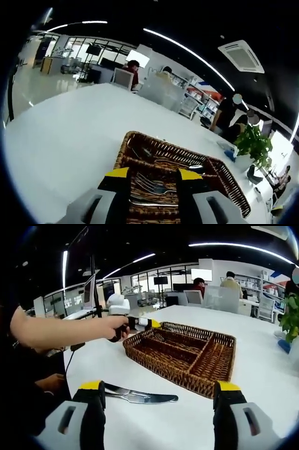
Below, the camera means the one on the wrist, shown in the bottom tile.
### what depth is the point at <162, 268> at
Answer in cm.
~470.4 cm.

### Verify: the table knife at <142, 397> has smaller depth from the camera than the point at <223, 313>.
Yes.

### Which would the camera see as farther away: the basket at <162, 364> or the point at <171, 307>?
The point at <171, 307>.

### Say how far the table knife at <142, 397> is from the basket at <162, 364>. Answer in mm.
~95 mm.

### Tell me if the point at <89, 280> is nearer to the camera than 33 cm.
No.

